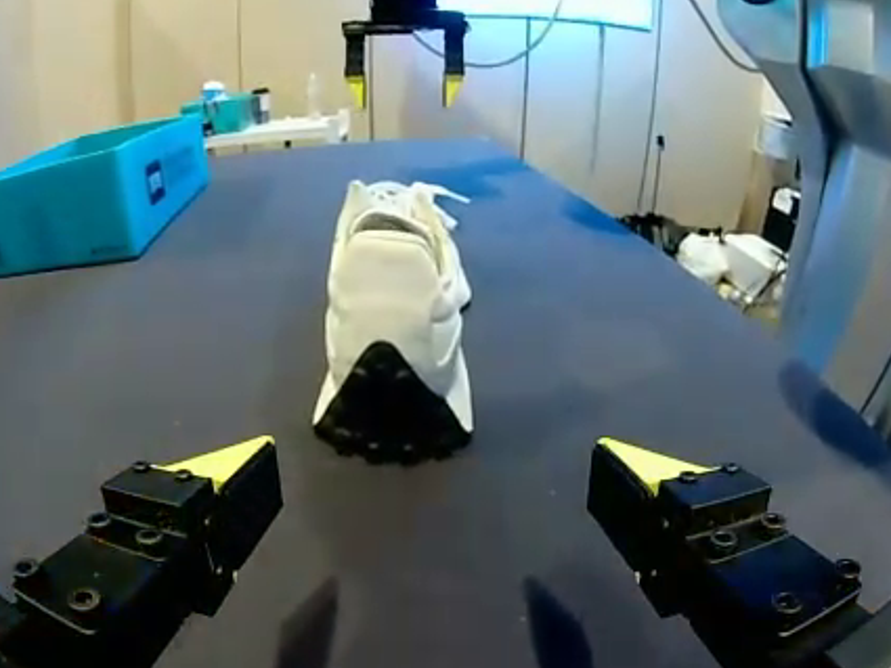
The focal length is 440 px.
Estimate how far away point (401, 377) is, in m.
0.199
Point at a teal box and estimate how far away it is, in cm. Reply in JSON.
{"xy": [91, 199], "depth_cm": 40.5}
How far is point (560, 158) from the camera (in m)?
2.352
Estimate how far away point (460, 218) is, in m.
0.577
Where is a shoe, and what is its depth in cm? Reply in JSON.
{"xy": [393, 403], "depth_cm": 20.9}
